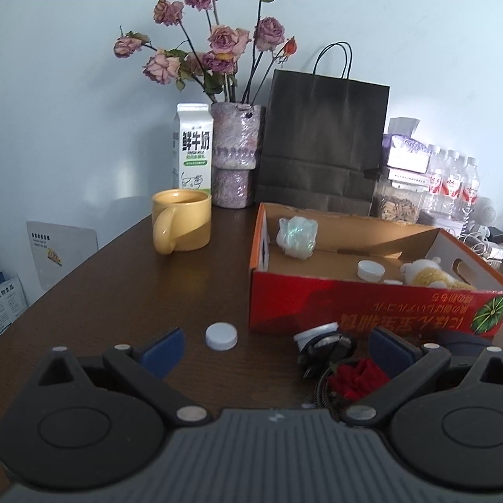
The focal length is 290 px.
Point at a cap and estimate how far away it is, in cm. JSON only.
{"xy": [221, 336], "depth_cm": 25.9}
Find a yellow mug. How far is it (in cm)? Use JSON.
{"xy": [181, 212], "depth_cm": 39.6}
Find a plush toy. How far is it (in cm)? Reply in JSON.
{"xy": [419, 273], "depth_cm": 33.2}
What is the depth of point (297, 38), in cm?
55.6
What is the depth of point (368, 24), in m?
0.518
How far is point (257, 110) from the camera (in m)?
0.562
